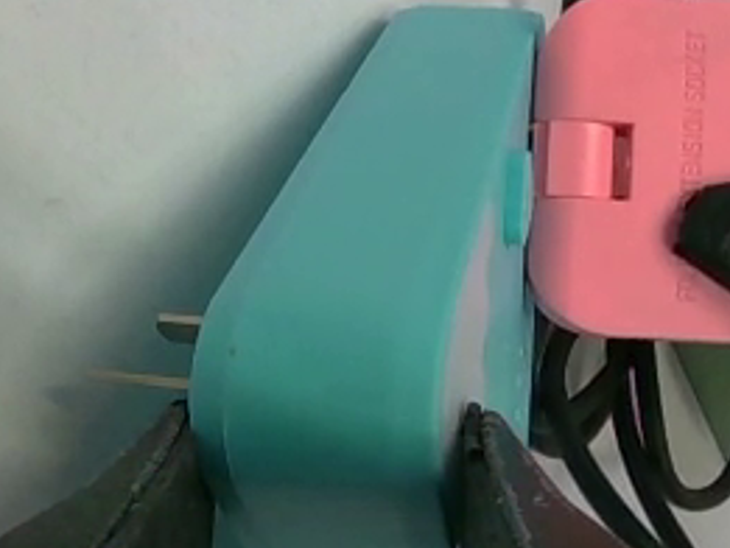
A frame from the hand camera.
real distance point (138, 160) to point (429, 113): 47 millimeters
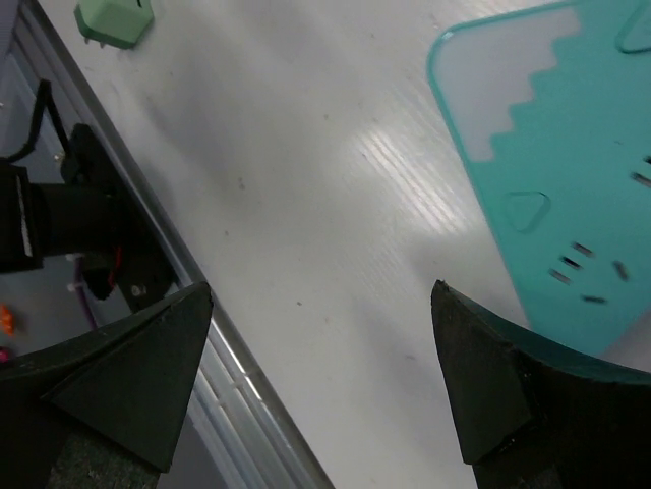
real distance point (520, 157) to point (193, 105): 254 millimeters
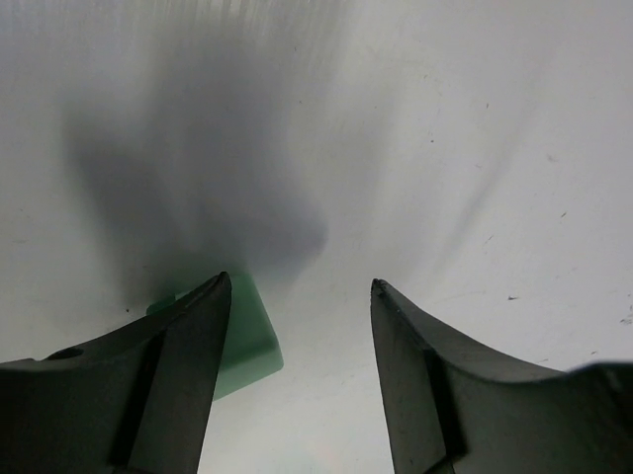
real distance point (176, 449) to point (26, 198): 90 millimeters
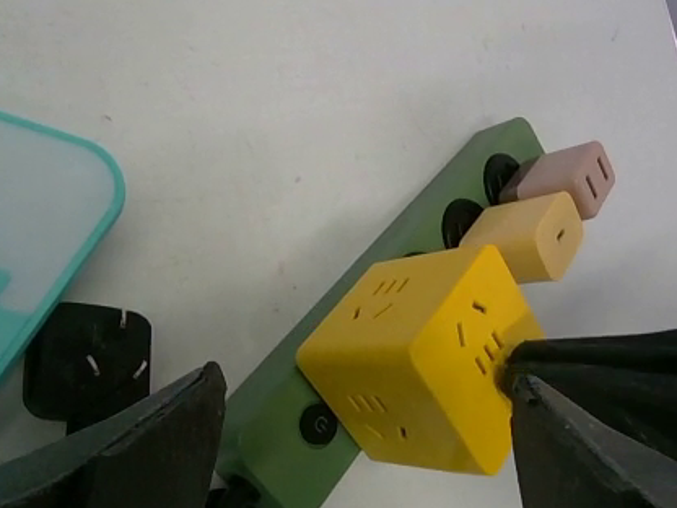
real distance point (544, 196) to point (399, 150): 81 millimeters
